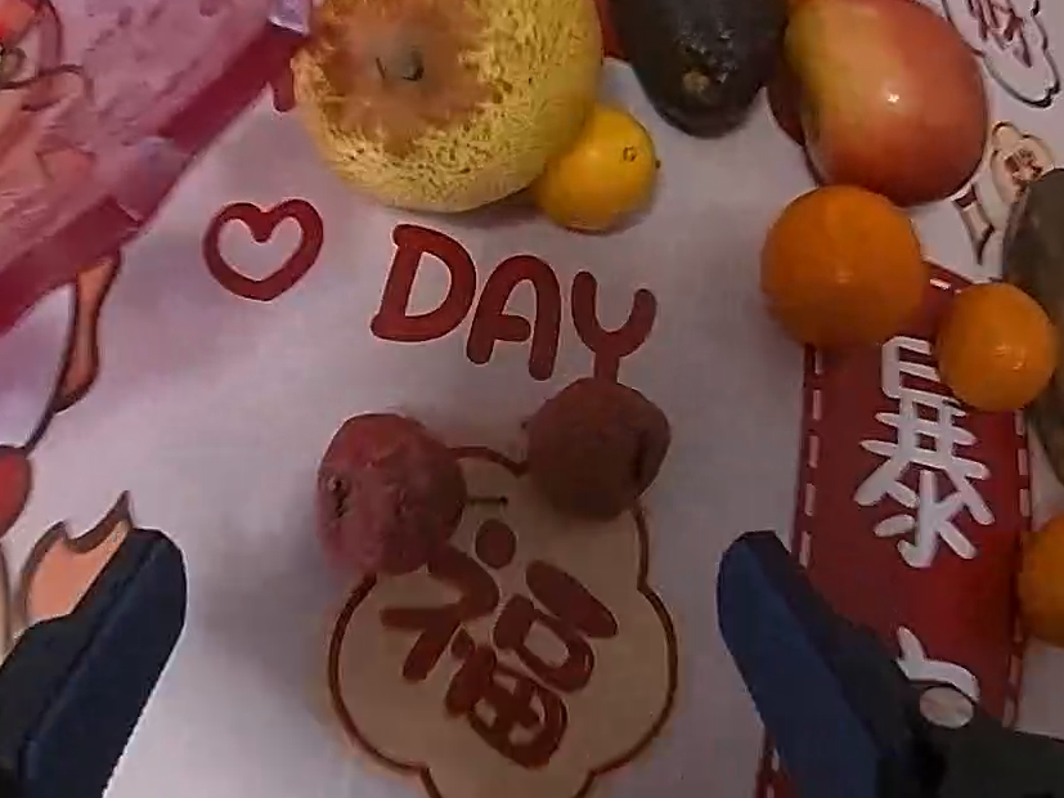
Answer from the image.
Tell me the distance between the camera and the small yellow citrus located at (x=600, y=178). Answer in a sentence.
The small yellow citrus located at (x=600, y=178) sits about 183 mm away.

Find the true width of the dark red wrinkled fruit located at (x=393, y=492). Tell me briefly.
That'd be about 31 mm.

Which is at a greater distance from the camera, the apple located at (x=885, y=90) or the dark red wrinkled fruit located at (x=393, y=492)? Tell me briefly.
The apple sits farther back.

